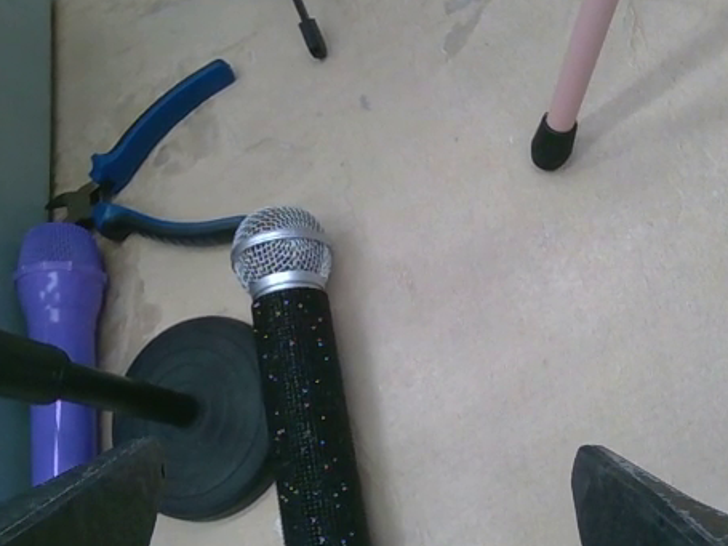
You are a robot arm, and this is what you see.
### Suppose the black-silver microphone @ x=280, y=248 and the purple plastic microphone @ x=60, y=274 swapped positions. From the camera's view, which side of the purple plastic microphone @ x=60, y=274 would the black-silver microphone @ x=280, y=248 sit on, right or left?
left

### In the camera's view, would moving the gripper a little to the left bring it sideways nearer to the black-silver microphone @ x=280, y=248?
yes

